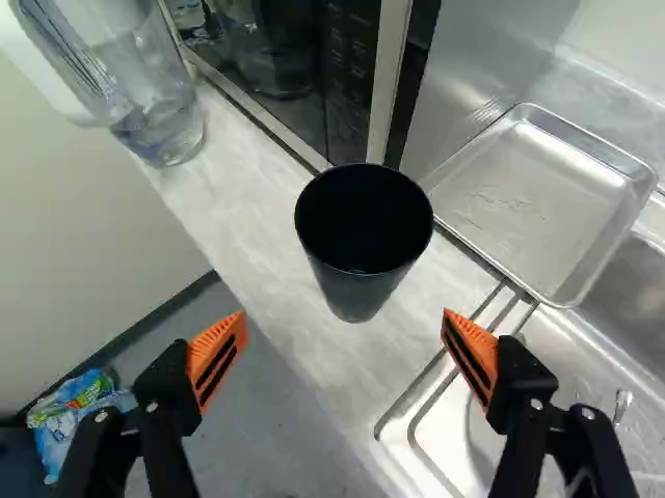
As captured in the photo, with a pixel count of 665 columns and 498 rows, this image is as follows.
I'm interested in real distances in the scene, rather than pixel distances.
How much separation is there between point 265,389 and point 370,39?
1119mm

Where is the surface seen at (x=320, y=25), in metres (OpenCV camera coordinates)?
(-0.017, -0.182, 0.189)

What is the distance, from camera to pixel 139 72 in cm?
28.8

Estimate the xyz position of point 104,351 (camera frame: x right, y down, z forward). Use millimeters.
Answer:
(-1022, 394, 1038)

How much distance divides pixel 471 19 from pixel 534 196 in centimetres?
28.6

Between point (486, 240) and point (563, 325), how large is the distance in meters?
0.131

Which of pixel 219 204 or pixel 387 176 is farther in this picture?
pixel 219 204

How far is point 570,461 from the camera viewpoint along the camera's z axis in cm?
9.9

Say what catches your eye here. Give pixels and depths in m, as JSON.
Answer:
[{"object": "shallow metal tray", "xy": [530, 203], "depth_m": 0.362}, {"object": "cup", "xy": [364, 233], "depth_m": 0.240}]

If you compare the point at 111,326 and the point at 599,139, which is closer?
the point at 599,139

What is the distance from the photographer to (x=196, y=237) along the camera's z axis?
13.73 inches

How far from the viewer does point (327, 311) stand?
0.981 ft

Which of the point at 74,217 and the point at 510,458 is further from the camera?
the point at 74,217

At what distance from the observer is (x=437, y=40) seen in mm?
166

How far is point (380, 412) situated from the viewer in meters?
0.253

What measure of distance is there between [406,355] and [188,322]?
3.798 feet

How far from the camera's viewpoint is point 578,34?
362 millimetres

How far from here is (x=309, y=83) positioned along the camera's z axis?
9.78 inches
